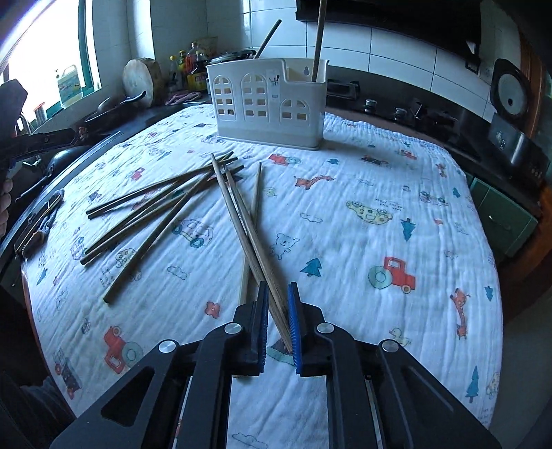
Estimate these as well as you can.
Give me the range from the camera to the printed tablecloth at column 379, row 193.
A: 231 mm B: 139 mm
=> A
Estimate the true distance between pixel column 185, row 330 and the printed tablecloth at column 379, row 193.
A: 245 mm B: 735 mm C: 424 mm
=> A
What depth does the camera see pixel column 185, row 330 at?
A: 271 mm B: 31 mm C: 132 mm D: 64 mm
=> C
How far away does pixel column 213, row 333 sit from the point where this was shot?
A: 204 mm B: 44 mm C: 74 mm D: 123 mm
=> C
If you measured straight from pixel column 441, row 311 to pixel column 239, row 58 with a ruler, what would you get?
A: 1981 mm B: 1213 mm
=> B
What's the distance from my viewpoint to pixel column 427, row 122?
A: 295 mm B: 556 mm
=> B
